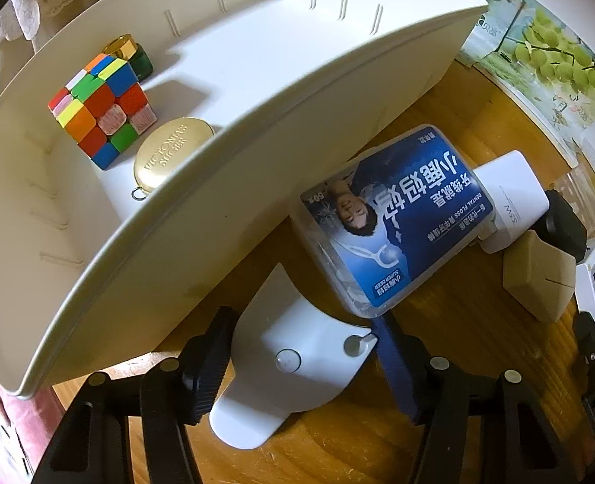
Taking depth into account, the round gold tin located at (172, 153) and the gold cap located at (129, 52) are 129mm apart.
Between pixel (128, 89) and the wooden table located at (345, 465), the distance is 245mm.
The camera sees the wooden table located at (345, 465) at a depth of 100mm.
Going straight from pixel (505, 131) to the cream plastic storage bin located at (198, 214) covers 231mm.
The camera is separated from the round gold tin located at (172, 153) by 125mm.
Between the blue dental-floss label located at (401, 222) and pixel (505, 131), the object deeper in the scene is pixel (505, 131).
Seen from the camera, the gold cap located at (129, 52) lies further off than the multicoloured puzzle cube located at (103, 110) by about 28mm.
